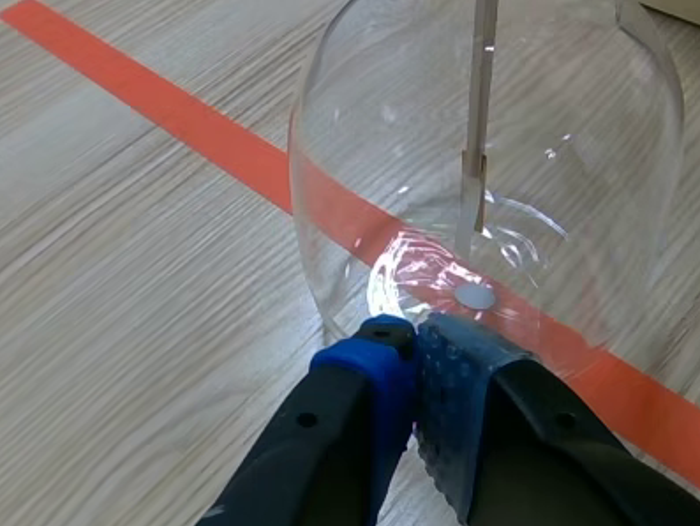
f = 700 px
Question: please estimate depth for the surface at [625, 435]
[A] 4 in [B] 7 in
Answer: [B]

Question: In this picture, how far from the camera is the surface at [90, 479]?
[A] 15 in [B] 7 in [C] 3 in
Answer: [B]

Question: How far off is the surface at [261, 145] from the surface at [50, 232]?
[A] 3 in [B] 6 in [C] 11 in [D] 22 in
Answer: [A]

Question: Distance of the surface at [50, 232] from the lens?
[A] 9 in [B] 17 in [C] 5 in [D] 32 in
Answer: [A]

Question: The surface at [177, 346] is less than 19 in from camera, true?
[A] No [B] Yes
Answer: [B]

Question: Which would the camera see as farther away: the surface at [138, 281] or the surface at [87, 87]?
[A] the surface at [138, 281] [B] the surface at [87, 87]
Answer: [B]

